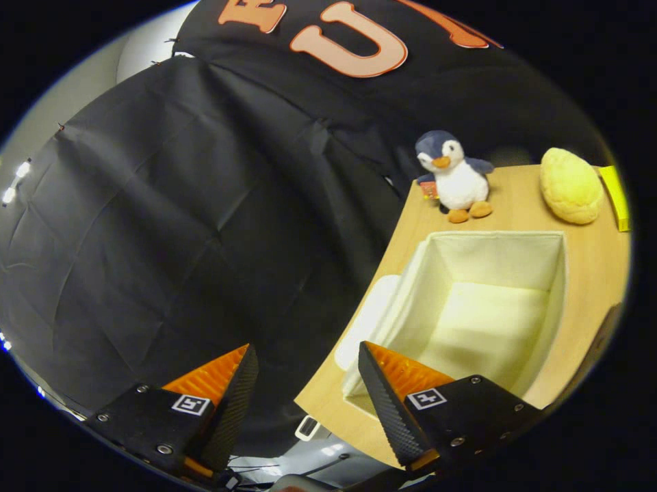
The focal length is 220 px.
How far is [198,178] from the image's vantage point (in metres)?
0.64

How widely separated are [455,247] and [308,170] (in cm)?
67.9

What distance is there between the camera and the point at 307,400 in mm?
445

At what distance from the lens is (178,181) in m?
0.60

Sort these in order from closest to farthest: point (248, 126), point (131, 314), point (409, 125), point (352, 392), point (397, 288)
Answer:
point (352, 392) → point (397, 288) → point (131, 314) → point (409, 125) → point (248, 126)

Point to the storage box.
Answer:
[556,286]

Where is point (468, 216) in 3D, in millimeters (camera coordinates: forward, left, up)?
(444, -324, 81)

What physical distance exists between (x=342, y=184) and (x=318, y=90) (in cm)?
44.9

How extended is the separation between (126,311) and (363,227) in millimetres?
954

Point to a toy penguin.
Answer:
(455, 177)

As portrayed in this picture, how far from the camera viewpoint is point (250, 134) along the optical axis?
72.9 centimetres

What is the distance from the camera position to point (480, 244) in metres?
0.24

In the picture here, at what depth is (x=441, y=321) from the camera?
335 mm

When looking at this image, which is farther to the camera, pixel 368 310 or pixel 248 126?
pixel 248 126

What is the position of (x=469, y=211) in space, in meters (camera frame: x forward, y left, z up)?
(0.436, -0.323, 0.092)

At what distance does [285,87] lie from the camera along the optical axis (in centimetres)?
68.3

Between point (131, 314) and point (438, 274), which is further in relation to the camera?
point (131, 314)

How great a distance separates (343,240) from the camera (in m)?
0.92

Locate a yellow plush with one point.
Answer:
[570, 186]

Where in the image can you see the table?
[586,274]

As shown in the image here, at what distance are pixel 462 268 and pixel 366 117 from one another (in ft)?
2.31
